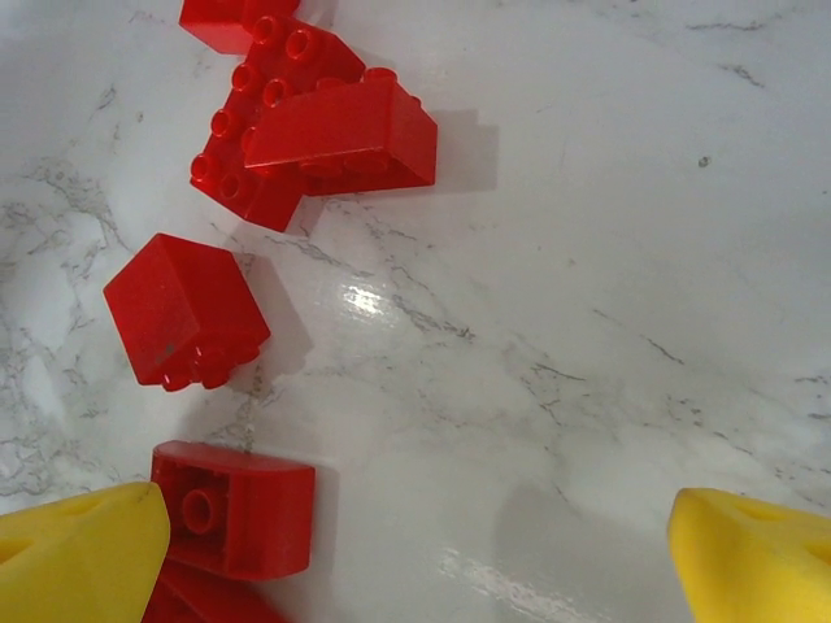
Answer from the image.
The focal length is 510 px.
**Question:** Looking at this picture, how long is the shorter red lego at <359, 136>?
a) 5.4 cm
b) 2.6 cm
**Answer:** a)

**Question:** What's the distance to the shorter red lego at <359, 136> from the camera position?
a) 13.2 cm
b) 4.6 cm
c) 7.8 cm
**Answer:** a)

